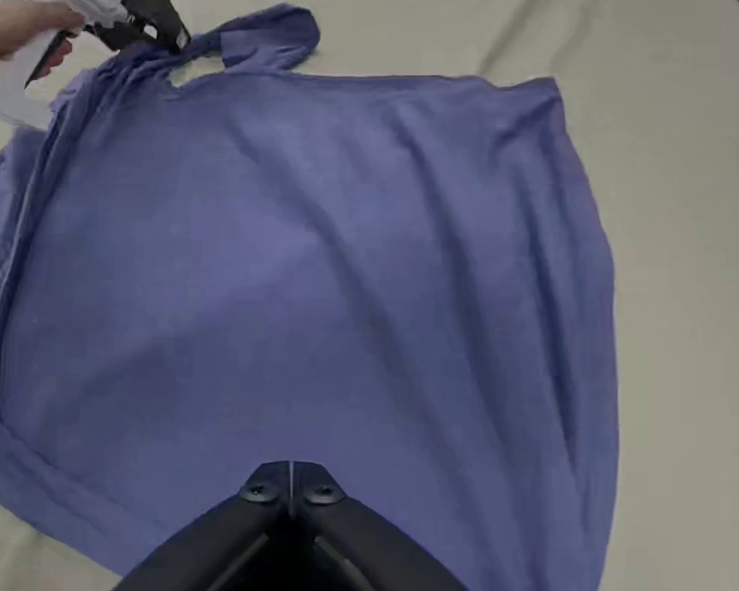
The spot at (656, 411) — depth in cm? No need to be exact. Number only.
Answer: 19
Depth of the spot at (209, 218) from the viewer in cm? No need to be exact. Number only.
Answer: 26
Need depth of the spot at (595, 247) from the camera. [cm] No need to be exact. Number only.
Answer: 23
How far away from the viewer does the spot at (618, 330) sit in cm? No need to be exact. Number only.
Answer: 21
Say the depth of the spot at (622, 209). [cm] No need to be exact. Number only.
Answer: 25
